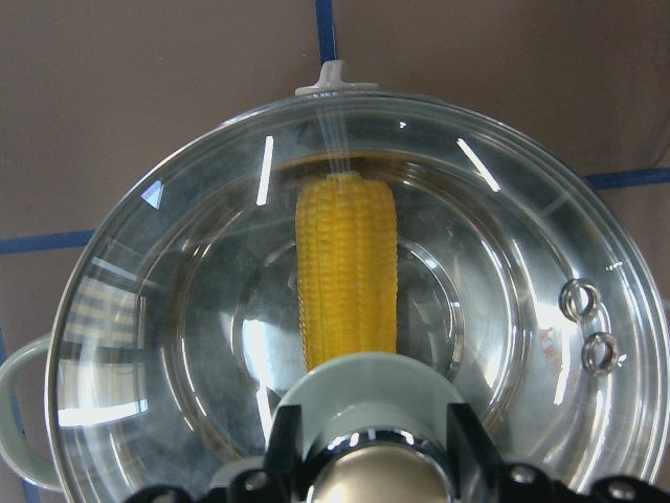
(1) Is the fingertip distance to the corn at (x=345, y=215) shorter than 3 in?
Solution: no
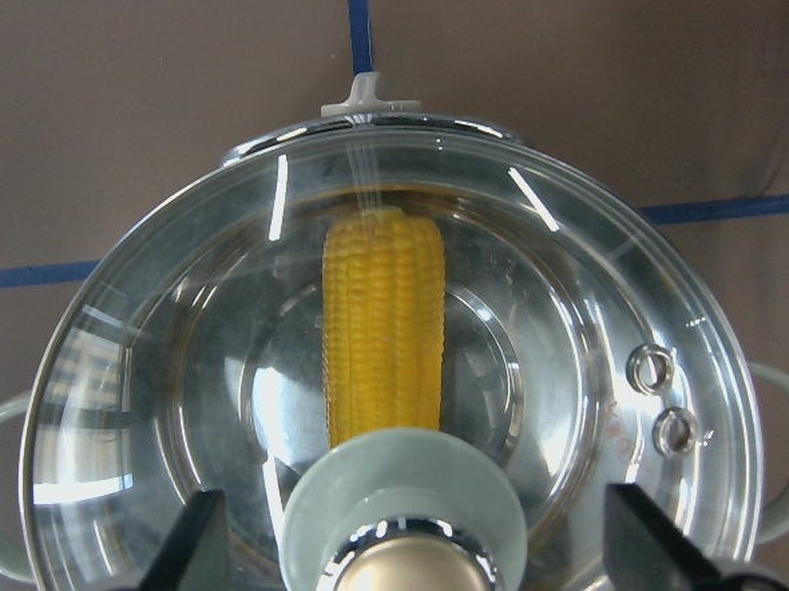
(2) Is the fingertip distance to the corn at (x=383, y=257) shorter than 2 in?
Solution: no
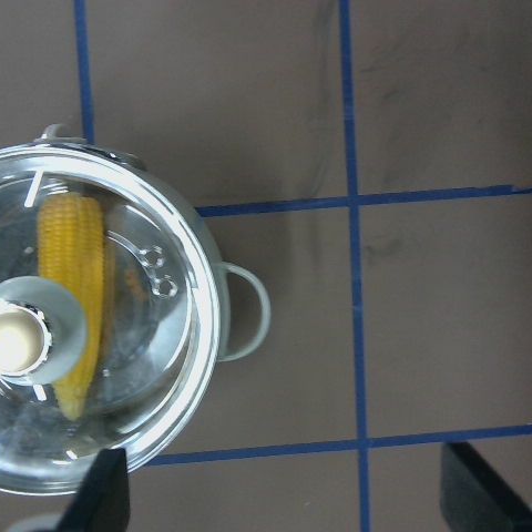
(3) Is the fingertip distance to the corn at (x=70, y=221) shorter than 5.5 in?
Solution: no
